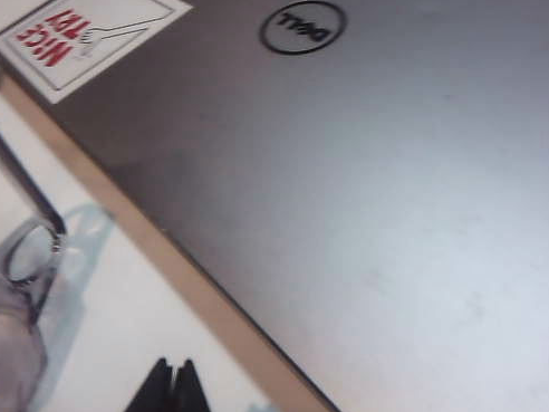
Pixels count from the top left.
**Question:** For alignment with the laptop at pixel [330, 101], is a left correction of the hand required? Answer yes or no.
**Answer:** No.

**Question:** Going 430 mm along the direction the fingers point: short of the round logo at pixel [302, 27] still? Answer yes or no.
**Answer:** No.

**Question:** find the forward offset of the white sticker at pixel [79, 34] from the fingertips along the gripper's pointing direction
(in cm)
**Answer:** ~22.4 cm.

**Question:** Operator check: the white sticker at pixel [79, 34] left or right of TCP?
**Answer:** Left.

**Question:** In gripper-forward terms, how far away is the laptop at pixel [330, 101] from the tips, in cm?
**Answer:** ~13.0 cm.

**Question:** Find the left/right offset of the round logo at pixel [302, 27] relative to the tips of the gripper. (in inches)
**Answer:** 1.7 in right.

